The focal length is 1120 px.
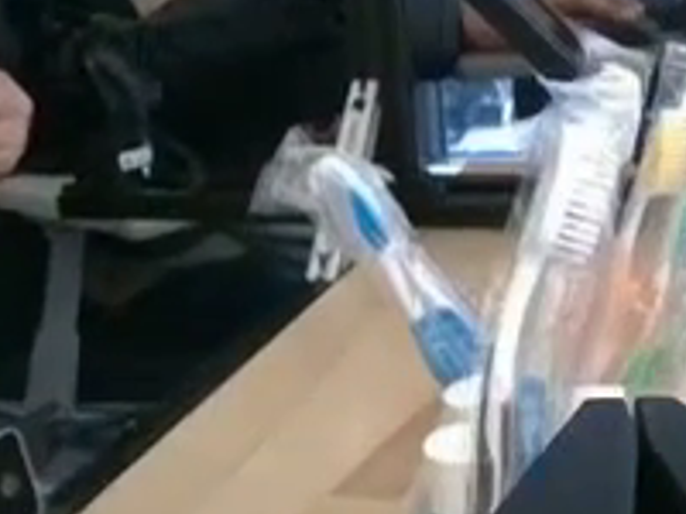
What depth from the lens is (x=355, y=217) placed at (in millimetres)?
322

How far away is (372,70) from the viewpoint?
0.784 metres

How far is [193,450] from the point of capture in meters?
0.533

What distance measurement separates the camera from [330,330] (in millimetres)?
642

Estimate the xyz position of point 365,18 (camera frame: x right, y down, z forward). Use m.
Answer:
(0.018, -0.165, 0.773)

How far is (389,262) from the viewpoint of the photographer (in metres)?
0.329

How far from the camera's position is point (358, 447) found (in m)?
0.515

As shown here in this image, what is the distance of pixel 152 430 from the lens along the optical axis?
558mm

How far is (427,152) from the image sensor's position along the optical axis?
83.0cm

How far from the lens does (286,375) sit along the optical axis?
596 mm
